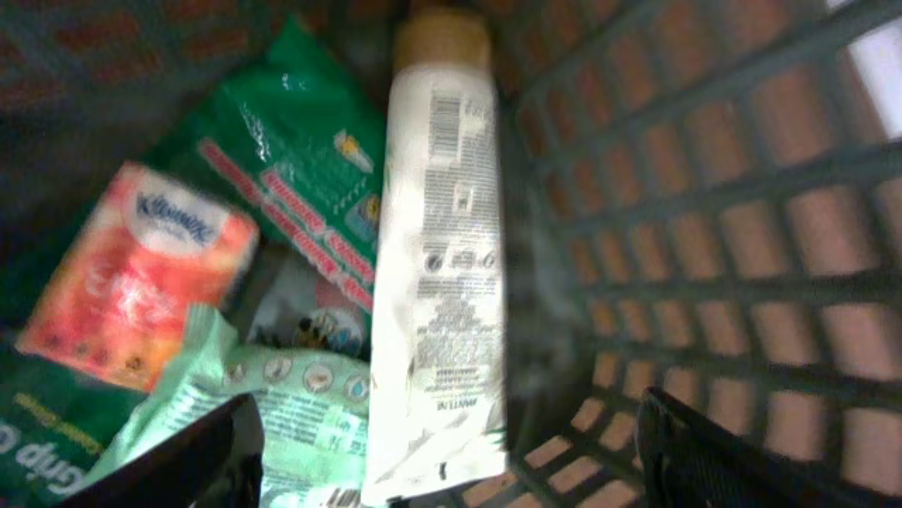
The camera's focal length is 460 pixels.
If y coordinates were measured upward from the bottom edge of the photo, which of the barcode near (446, 103) or the green printed packet near (307, 385) would have the larger y? Return JSON.
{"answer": "the barcode"}
A horizontal line sweeps up the photo from the bottom edge. Which of the green printed packet near (307, 385) or the barcode near (446, 103) does it touch first? Return JSON.
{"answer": "the green printed packet"}
If the picture were gradually cropped from its right side, which of the green printed packet near (307, 385) or the barcode near (446, 103) would survive longer? Return JSON.
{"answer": "the green printed packet"}
Which way should a wrist camera swing, right or left, to re-center its view from the green printed packet near (307, 385) to the barcode near (446, 103)? Return JSON.
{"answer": "right"}
